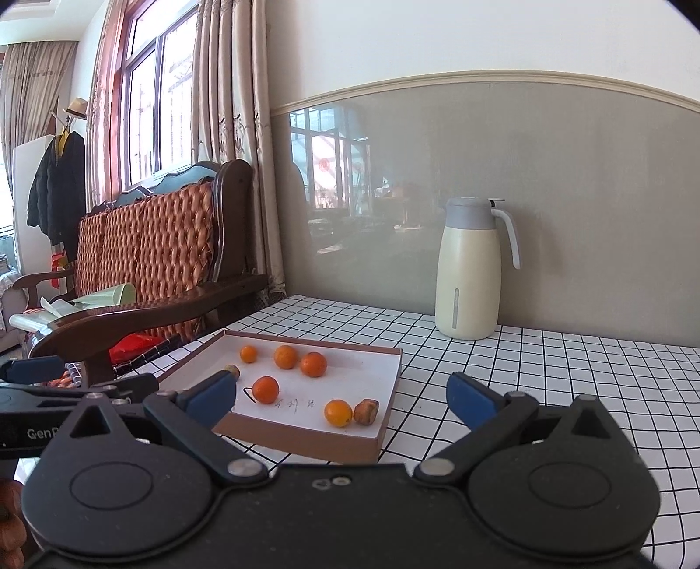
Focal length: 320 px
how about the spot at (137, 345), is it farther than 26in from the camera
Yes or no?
Yes.
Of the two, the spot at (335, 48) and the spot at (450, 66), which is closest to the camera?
The spot at (450, 66).
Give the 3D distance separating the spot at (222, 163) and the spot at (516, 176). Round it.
32in.
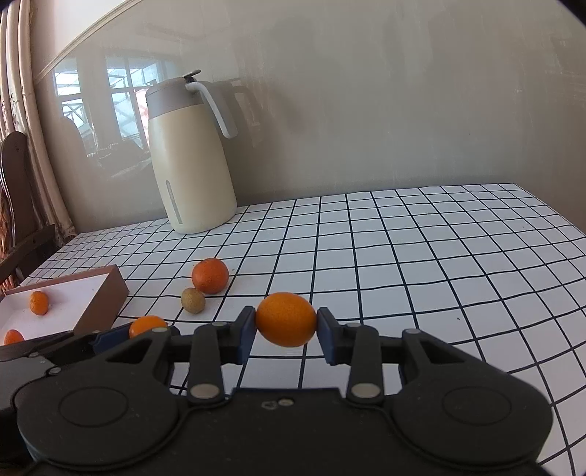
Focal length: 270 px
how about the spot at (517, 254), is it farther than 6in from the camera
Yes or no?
Yes.
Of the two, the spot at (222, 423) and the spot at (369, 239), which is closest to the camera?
The spot at (222, 423).
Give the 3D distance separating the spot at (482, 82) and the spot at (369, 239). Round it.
16in.
